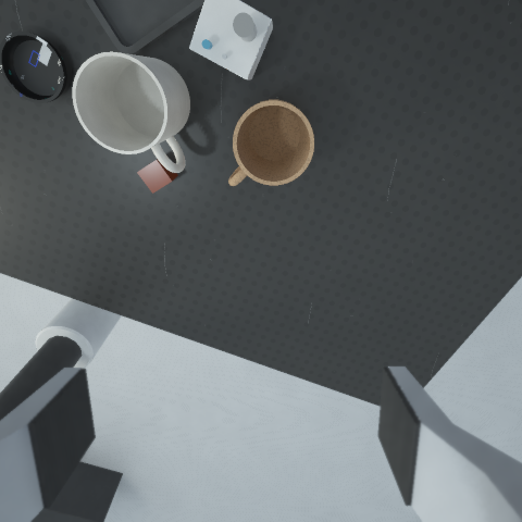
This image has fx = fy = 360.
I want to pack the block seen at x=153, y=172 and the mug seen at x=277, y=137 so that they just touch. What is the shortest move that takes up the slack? Approx. 72mm
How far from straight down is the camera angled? Approx. 27 degrees
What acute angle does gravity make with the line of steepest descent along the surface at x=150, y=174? Approx. 90 degrees
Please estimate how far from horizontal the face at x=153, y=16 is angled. Approx. 0 degrees
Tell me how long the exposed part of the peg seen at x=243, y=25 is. Approx. 44mm
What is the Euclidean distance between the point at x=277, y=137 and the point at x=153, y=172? Approx. 155mm
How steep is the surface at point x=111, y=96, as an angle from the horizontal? Approx. 88 degrees
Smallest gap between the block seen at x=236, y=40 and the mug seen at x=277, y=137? Approx. 23mm
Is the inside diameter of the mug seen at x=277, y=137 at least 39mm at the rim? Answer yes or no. Yes
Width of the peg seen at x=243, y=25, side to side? Approx. 17mm
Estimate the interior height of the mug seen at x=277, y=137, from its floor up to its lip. Approx. 75mm
